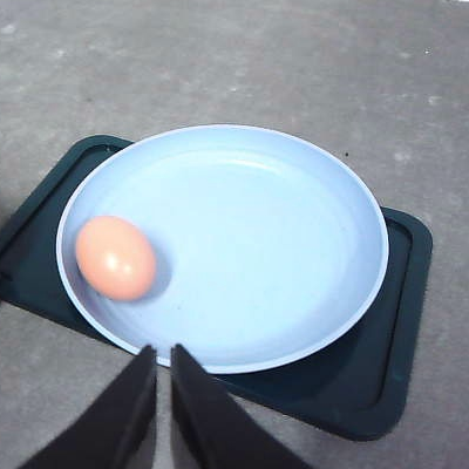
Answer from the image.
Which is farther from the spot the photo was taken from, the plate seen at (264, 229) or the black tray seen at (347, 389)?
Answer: I'd go with the plate.
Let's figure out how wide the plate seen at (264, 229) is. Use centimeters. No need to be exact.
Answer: The plate seen at (264, 229): about 19cm.
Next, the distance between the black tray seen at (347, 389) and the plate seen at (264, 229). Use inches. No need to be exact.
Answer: Around 4in.
